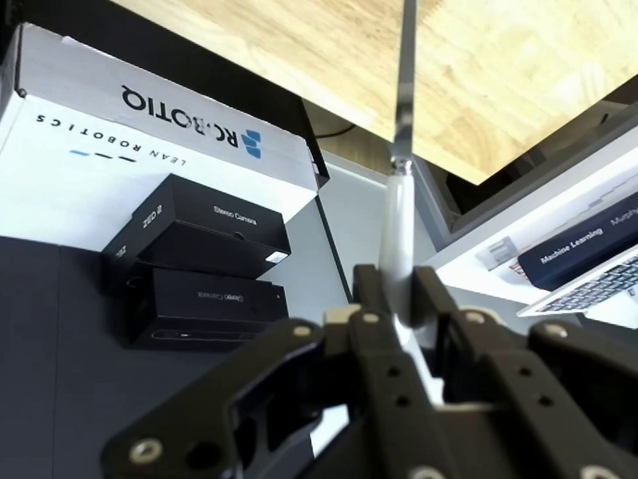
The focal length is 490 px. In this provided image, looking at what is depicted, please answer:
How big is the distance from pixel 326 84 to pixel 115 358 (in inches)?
19.51

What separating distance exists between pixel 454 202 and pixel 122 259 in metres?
0.491

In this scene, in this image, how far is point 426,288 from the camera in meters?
0.149

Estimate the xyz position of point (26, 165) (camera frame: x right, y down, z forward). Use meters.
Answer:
(-0.334, -0.085, 0.551)

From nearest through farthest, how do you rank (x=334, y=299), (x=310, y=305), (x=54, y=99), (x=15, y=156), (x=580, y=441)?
(x=580, y=441), (x=54, y=99), (x=15, y=156), (x=310, y=305), (x=334, y=299)

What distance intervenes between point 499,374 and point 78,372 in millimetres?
652

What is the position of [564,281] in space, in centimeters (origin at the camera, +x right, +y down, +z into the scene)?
(30.1, 5.1, 60.6)

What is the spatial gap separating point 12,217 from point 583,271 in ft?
2.339

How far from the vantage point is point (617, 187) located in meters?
0.583

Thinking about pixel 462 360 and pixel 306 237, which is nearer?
pixel 462 360

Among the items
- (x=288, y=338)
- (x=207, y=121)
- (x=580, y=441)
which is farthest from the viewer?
(x=207, y=121)

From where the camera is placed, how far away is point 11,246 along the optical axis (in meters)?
0.647

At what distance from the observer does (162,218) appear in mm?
614

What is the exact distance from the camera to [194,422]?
8.9cm

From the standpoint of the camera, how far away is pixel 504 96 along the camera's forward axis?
46.6 centimetres

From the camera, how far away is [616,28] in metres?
0.431

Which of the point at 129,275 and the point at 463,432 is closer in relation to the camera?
the point at 463,432

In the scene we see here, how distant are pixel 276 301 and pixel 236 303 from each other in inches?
3.31

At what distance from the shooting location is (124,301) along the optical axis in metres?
0.712

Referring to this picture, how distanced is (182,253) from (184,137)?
15.5cm

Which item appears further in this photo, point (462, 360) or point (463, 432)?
point (462, 360)

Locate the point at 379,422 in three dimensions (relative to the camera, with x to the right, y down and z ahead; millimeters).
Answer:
(10, 31, 82)

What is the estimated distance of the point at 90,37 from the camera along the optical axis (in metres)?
0.578
